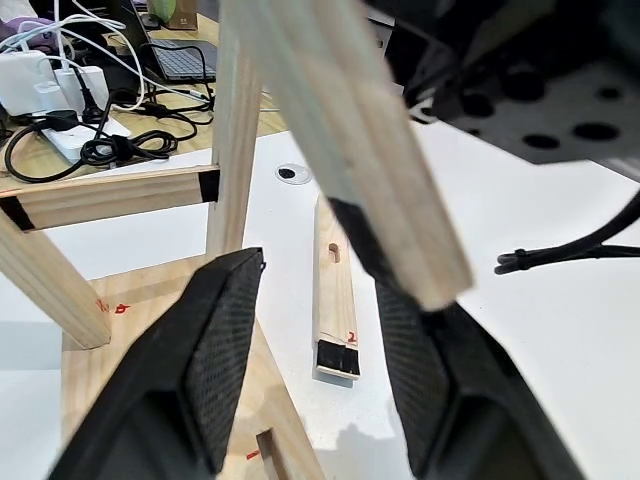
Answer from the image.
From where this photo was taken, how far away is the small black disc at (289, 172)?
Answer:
About 47.5cm.
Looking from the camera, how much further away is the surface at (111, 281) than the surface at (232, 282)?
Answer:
Roughly 18.4cm farther from the camera.
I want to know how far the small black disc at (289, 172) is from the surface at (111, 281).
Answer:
Roughly 29.2cm.
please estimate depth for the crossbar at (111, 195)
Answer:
It's about 18.3cm away.
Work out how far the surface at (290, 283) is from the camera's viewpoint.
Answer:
31.9cm from the camera.
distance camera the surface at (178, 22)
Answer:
Approximately 105.3cm.
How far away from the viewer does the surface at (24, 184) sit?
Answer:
I'd estimate 37.4cm.
